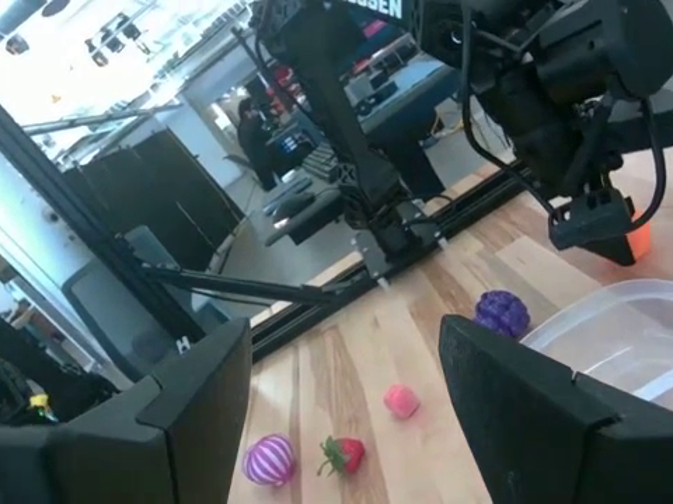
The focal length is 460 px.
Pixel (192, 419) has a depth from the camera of 0.07 metres.
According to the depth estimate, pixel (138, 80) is 4.28 metres from the camera.
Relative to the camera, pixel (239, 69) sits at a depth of 4.55 metres.
